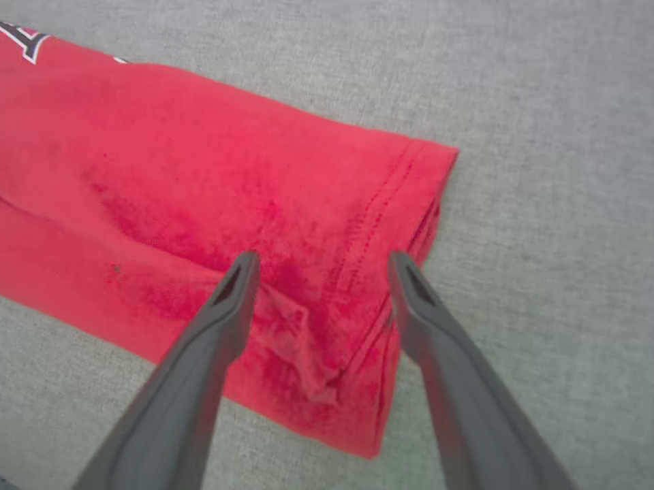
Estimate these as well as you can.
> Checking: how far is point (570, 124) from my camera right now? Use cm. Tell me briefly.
From the lens, point (570, 124) is about 13.7 cm away.
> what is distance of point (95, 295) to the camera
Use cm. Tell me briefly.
In camera coordinates, point (95, 295) has a depth of 14.6 cm.
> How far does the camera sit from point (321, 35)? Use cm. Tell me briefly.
Point (321, 35) is at a depth of 16.3 cm.
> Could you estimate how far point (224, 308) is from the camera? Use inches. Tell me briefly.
Point (224, 308) is at a depth of 3.2 in.
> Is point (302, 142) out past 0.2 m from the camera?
no
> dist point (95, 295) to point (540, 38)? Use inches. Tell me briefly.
The distance of point (95, 295) from point (540, 38) is about 9.3 in.
